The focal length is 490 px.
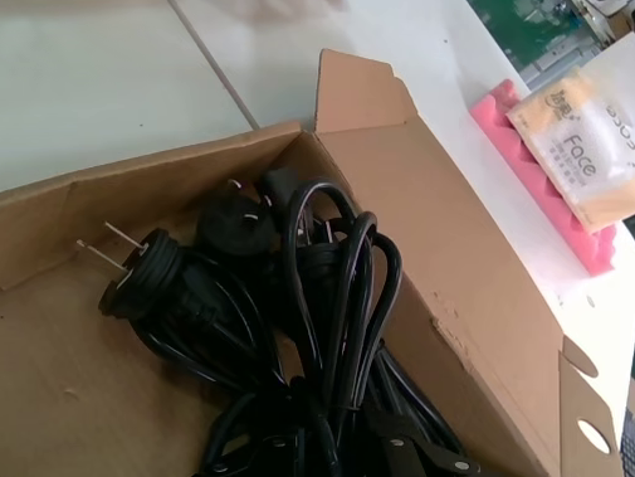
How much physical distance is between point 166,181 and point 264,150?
60 mm

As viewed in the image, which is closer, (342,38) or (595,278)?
(342,38)

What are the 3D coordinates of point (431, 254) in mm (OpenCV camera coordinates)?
(68, 10, 294)

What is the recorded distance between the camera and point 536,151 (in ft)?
1.669

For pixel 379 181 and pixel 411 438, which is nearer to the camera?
pixel 411 438

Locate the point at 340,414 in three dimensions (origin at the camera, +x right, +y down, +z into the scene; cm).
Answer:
(0.6, 4.9, 13.9)

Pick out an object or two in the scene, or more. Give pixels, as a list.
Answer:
- cables [294, 307]

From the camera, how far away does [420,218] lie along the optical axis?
0.311 meters

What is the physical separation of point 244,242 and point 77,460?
0.323 ft

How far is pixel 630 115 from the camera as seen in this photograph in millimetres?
470

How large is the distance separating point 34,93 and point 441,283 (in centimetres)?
23.0

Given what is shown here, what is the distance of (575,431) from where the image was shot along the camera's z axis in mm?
298

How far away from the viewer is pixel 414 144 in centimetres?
38.8

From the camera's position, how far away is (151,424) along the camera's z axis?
190 millimetres

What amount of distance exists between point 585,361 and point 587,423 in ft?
0.324

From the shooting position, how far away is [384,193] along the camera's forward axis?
290mm

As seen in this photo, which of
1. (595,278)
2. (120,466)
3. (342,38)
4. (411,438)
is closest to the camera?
(411,438)

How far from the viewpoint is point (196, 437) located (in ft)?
0.652
